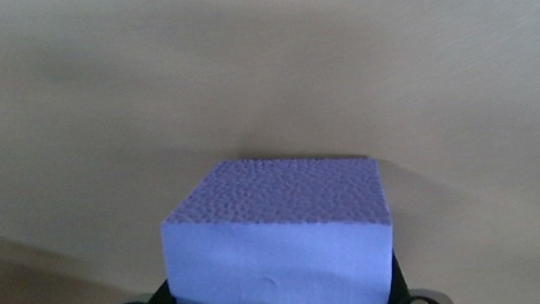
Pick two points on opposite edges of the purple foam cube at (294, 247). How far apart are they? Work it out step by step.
Actual span ≈ 5.7 cm
Endpoints: (163, 247), (391, 247)
Span in pixels = 391 - 163 = 228 px
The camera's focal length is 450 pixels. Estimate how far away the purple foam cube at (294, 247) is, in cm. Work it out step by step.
Distance = focal length × actual span / span in pixels = 450 × 5.7 / 228 = 11.2 cm
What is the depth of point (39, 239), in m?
0.190
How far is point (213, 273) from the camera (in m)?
0.112
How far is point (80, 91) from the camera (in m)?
0.177
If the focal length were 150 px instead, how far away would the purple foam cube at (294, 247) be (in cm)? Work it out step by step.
Distance = focal length × actual span / span in pixels = 150 × 5.7 / 228 = 3.8 cm
